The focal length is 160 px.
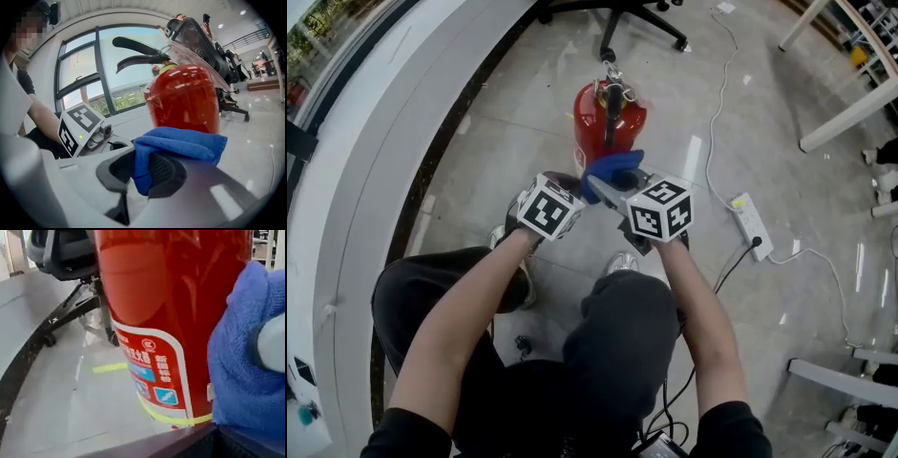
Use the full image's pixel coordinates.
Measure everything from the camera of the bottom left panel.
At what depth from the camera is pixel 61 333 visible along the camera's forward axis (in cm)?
104.3

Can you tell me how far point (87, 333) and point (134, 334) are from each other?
0.88 meters

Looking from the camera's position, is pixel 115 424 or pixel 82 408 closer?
pixel 115 424

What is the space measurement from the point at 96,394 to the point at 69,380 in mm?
157

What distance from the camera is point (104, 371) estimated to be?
610 mm

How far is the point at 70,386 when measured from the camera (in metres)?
0.58

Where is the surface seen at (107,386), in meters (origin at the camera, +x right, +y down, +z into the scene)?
(-0.112, 0.132, 0.539)

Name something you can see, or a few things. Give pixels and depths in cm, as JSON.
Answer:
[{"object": "label", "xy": [152, 369], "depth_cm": 12.7}]

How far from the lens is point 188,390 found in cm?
12.6

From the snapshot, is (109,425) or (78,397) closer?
(109,425)

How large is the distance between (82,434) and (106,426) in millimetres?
66

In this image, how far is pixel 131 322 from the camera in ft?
0.37

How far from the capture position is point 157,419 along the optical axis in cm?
17.0

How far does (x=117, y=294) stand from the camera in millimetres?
108

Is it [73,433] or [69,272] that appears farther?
[69,272]

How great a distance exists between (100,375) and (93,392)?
0.264ft

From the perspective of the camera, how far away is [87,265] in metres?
0.66

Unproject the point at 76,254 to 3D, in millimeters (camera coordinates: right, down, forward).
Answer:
(-269, -326, 614)
